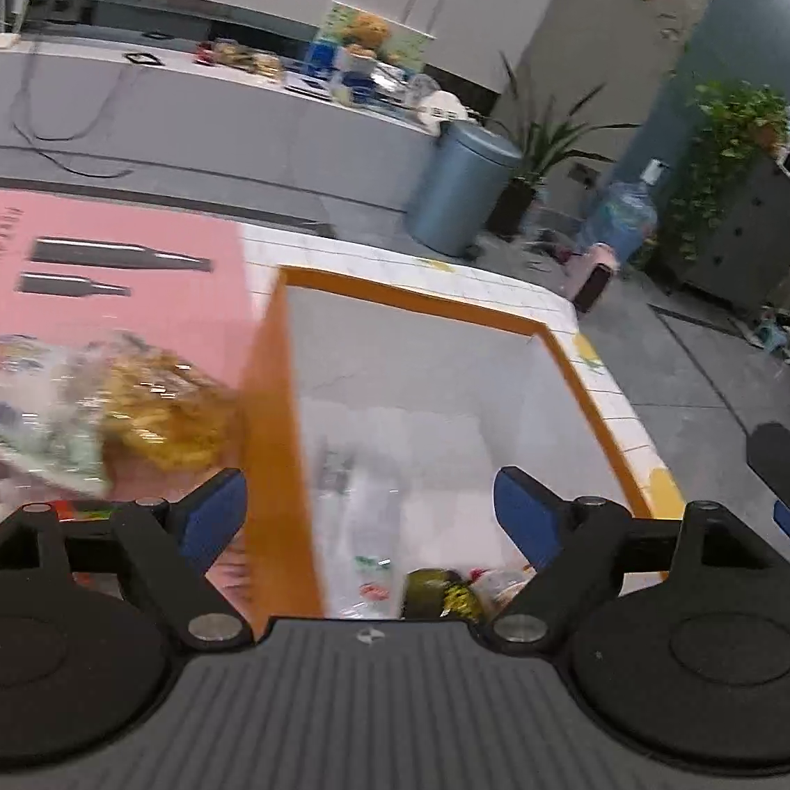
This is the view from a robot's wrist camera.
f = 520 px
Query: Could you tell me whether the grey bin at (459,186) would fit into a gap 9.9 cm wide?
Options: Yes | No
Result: No
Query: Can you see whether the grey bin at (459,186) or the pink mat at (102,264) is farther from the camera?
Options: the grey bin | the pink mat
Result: the grey bin
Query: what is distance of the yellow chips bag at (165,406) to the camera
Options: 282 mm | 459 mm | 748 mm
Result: 282 mm
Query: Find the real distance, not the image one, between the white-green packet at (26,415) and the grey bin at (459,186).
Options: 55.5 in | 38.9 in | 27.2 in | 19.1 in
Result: 55.5 in
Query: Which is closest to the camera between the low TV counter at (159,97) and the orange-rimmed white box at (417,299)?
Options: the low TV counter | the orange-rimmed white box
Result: the orange-rimmed white box
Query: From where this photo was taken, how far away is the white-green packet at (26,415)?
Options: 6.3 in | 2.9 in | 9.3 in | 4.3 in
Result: 9.3 in
